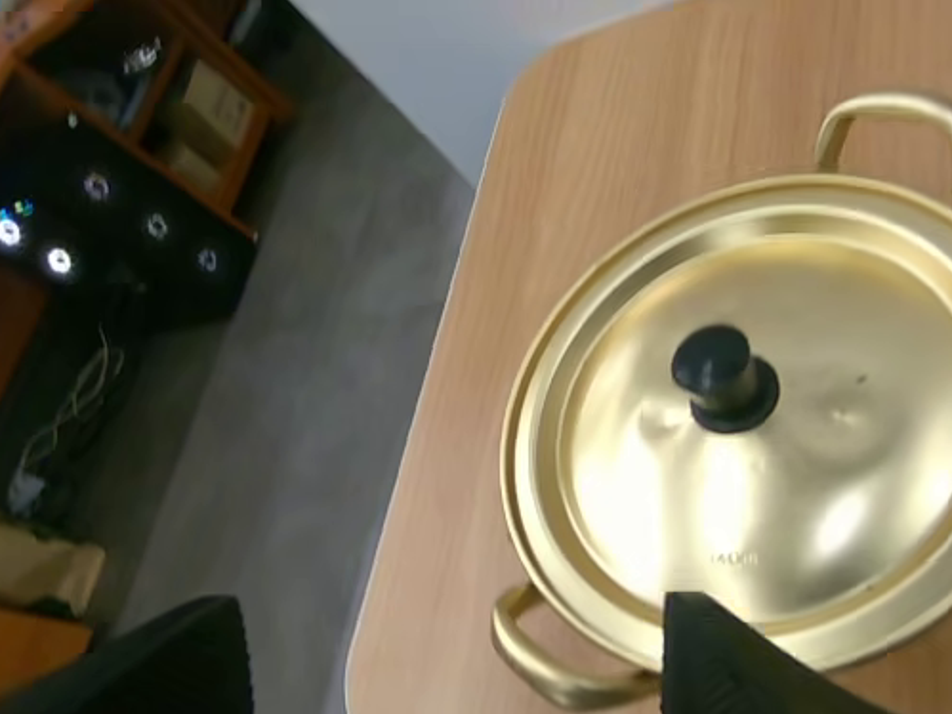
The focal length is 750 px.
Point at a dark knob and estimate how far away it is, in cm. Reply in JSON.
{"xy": [731, 386], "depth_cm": 20.7}
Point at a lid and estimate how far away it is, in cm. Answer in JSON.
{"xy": [785, 411], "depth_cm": 22.0}
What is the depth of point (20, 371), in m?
2.27
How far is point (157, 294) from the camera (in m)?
2.21
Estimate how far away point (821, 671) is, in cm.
18.9
